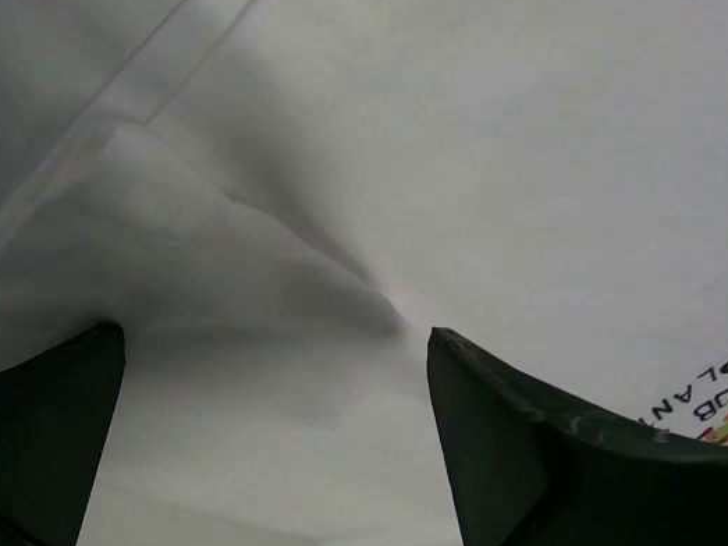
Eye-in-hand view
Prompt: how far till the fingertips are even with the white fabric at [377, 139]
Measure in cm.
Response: 3.4 centimeters

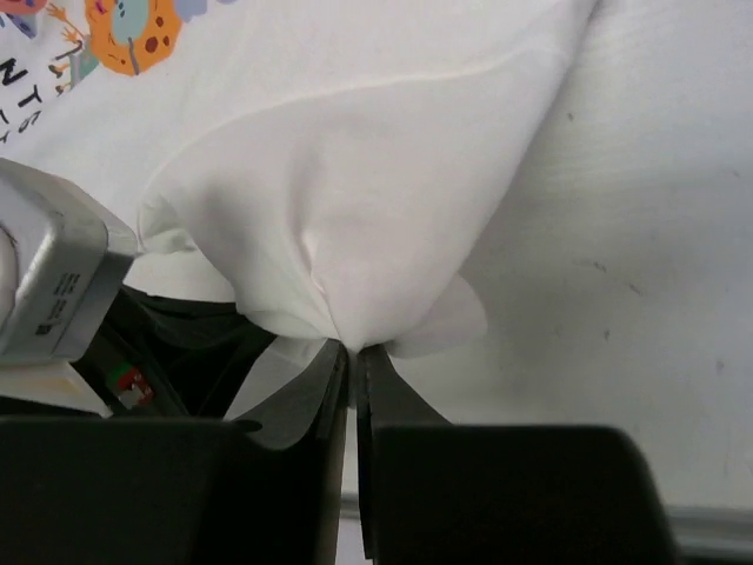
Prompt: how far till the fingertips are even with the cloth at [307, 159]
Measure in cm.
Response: 8.0 centimeters

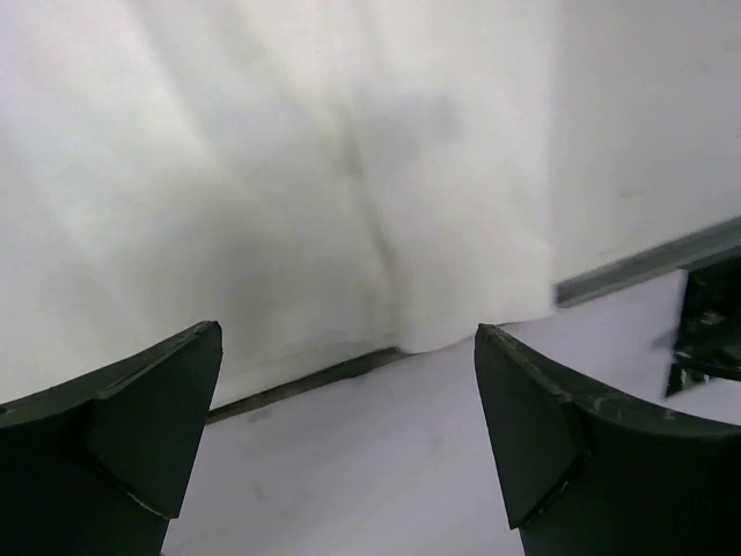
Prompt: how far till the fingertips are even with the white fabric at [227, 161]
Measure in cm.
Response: 8.9 centimeters

